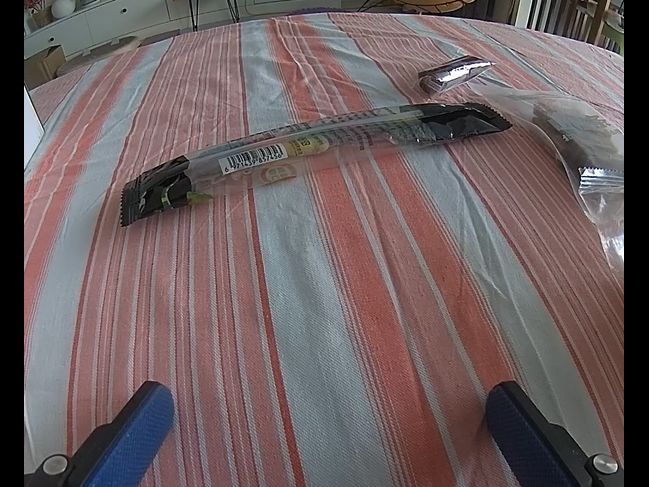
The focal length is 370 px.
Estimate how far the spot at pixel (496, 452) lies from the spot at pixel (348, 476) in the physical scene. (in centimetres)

around 4.9 cm

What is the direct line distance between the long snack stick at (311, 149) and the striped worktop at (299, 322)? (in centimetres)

around 9.5 cm

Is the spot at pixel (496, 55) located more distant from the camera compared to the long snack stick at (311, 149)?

yes

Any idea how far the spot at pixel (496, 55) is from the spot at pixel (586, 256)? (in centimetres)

around 29.2 cm

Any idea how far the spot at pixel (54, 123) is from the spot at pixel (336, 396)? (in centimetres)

around 33.0 cm

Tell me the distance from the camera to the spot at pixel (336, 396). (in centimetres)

around 11.1 cm

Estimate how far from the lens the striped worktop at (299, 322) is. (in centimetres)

around 12.9 cm

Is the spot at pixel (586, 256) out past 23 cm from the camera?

no

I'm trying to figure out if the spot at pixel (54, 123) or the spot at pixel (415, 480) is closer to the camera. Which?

the spot at pixel (415, 480)

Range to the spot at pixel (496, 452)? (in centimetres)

around 9.5 cm

